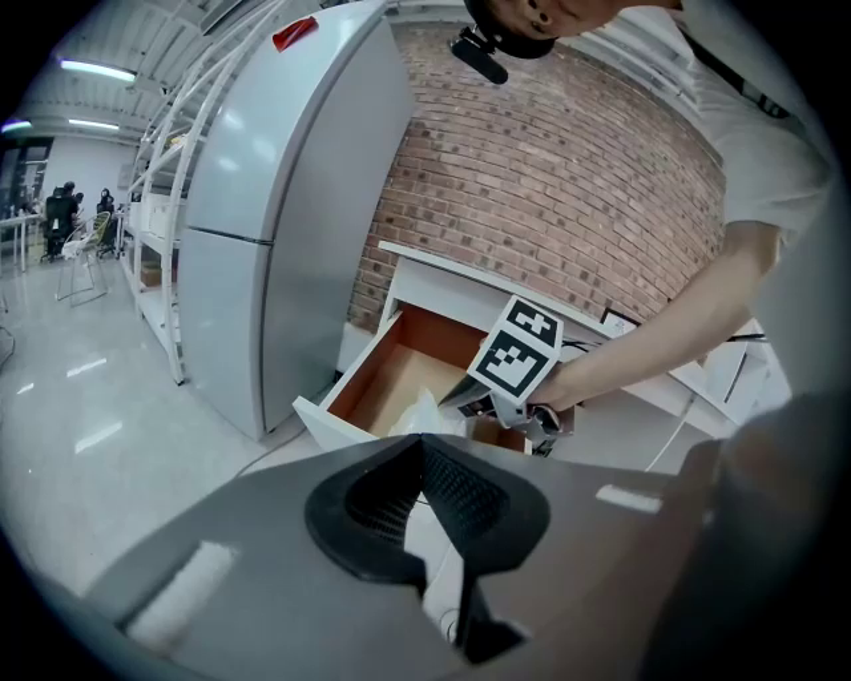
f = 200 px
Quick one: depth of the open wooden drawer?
49.3 cm
